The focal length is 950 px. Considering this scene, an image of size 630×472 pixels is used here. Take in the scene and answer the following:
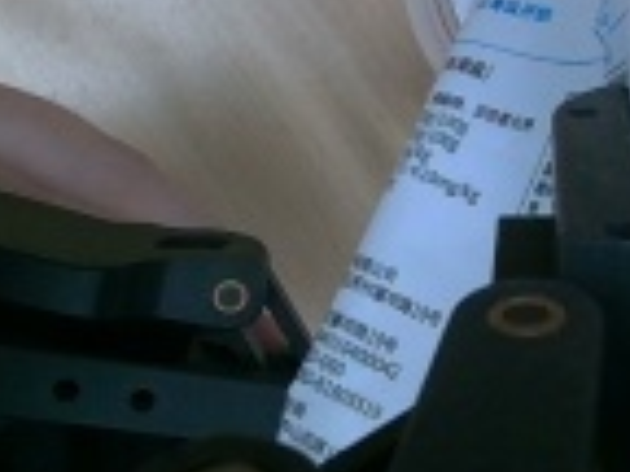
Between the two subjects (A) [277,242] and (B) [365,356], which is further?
(A) [277,242]

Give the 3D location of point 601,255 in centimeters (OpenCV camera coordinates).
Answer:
(2.4, 0.2, 7.9)

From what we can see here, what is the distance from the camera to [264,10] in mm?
288

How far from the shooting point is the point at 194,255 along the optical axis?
14.5 cm

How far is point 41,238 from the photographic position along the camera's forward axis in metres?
0.144

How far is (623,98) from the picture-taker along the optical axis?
12.3 centimetres

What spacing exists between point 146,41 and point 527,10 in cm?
16.2

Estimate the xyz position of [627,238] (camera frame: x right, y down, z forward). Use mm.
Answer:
(27, 0, 79)

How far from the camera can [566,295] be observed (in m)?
0.075

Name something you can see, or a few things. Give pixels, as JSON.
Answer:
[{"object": "pouch", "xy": [505, 155]}]

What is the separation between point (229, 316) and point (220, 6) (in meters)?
0.163

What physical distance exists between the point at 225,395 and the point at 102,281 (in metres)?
0.024

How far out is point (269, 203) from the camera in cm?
29.6

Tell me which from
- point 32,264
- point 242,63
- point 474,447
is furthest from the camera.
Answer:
point 242,63

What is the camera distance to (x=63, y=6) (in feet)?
0.982

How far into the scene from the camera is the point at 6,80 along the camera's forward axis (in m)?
0.306

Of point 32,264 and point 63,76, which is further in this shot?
point 63,76
